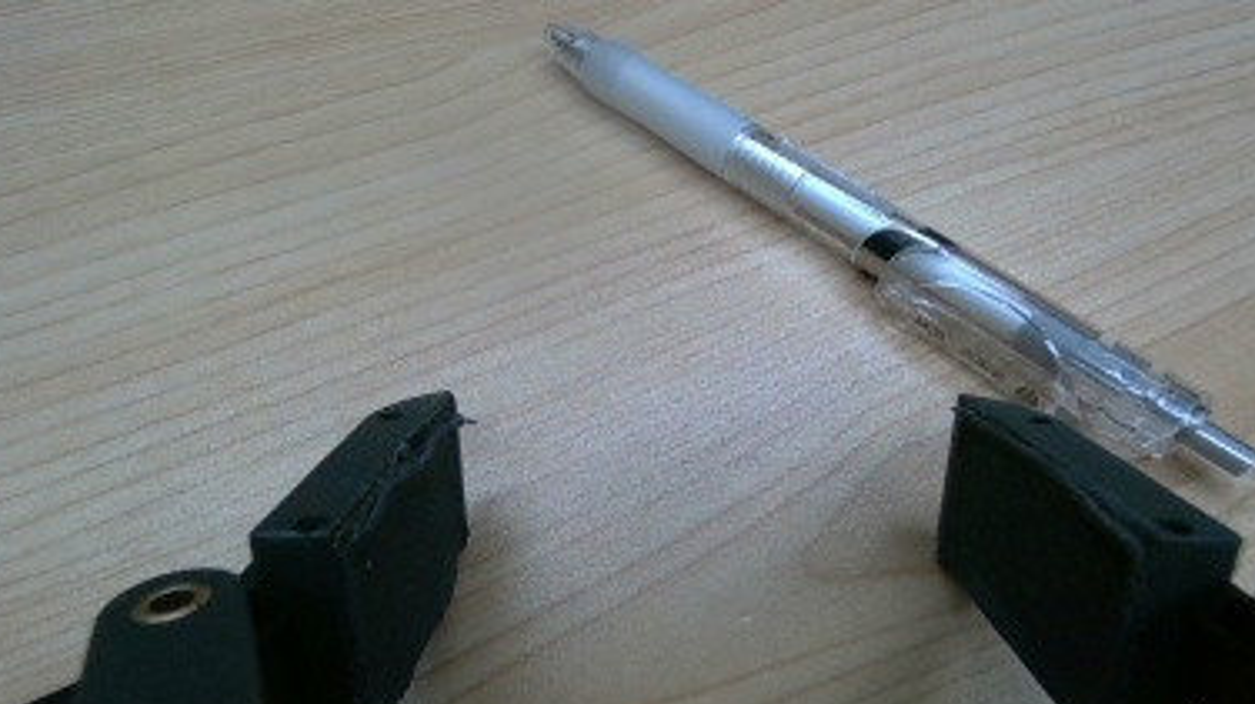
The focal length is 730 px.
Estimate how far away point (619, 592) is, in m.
0.102
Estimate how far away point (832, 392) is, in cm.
11.8
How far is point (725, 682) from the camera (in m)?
0.096
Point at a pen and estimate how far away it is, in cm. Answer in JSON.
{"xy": [909, 271], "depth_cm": 12.1}
